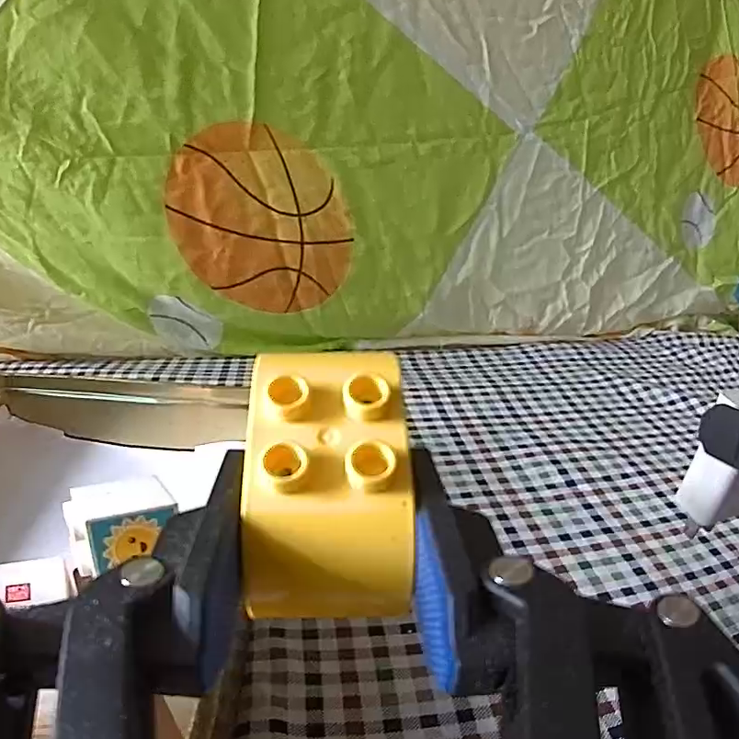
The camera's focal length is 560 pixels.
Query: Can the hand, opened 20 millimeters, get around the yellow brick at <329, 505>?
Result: nope
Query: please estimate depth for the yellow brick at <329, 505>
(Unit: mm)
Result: 96 millimeters
